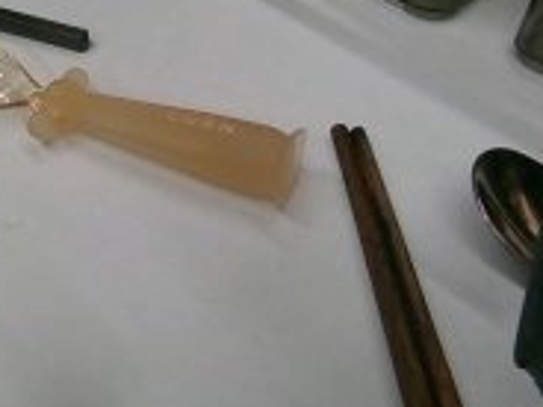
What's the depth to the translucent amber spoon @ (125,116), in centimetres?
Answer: I'd say 18 cm.
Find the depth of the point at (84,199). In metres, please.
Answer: Depth: 0.17 m.
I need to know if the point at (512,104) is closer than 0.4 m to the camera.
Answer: Yes
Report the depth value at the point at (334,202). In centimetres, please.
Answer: Maybe 17 cm.
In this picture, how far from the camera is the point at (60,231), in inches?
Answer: It's roughly 6 in from the lens.
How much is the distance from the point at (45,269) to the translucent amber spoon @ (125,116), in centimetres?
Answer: Straight line: 5 cm.
